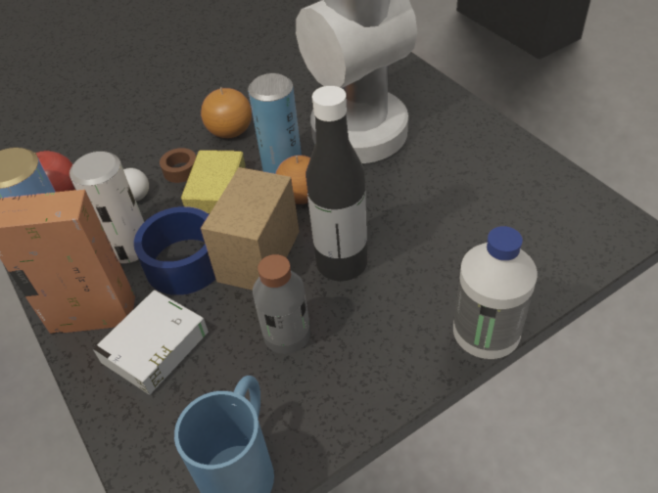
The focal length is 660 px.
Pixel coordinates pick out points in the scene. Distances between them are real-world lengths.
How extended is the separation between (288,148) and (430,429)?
0.946 metres

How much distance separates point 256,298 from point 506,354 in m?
0.260

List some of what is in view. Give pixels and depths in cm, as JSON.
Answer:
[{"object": "mug", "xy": [224, 437], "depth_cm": 60.5}, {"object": "bottle", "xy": [493, 294], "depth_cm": 59.7}, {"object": "can", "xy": [110, 200], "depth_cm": 71.1}]

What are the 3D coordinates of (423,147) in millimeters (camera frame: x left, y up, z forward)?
(-128, 135, 895)

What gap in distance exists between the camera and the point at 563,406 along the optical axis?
5.107 ft

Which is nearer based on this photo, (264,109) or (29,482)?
(264,109)

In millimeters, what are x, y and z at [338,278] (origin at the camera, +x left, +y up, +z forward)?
(-11, -36, 747)

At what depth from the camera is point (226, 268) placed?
0.733 meters

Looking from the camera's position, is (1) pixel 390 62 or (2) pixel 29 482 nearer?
(1) pixel 390 62

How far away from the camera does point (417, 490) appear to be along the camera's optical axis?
144.8cm

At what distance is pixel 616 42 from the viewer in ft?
8.363

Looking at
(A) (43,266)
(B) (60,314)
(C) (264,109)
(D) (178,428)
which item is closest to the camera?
(D) (178,428)

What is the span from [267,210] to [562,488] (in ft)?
3.552

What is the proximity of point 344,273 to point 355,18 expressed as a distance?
28.8 cm

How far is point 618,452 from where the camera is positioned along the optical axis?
147.4 cm

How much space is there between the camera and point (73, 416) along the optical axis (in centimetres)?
65.9

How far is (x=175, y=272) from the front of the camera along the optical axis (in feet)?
2.370

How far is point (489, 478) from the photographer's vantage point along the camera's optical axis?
145.5cm
